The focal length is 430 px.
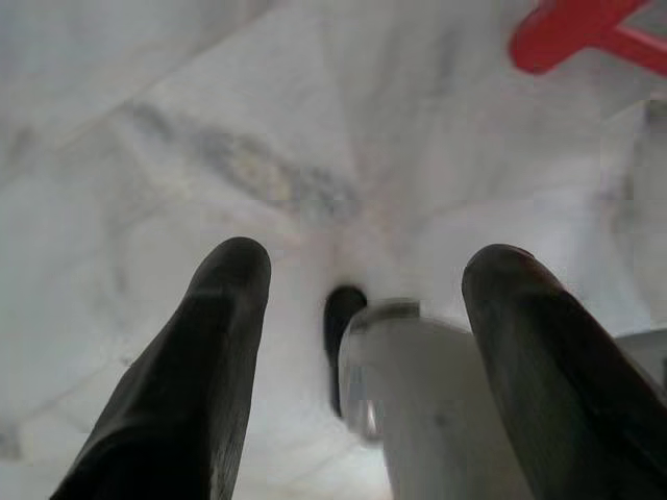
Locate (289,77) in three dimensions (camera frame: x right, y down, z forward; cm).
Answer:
(-7.2, -25.3, 63.3)

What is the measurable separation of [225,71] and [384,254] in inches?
14.27

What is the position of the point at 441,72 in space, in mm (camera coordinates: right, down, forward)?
(156, -262, 635)

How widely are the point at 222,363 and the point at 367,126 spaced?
610 mm

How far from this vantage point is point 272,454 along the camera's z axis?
2.140ft

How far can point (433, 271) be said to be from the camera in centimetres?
64.4

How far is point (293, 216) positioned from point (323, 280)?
0.11 metres

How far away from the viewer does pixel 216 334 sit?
2.57 inches

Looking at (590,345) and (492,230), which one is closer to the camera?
(590,345)

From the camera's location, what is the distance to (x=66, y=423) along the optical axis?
65.9 cm

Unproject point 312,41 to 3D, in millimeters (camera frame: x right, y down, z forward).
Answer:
(-38, -307, 631)

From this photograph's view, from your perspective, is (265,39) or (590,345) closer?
(590,345)

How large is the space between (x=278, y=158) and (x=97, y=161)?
27.4 centimetres

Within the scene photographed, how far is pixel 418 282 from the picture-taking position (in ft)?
2.12

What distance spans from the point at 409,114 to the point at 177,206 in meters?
0.37

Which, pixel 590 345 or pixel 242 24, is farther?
pixel 242 24

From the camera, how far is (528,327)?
0.07 metres

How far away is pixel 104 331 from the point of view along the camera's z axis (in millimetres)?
649

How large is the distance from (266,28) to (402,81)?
0.22 m

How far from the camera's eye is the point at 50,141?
0.64 meters

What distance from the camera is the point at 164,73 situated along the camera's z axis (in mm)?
632
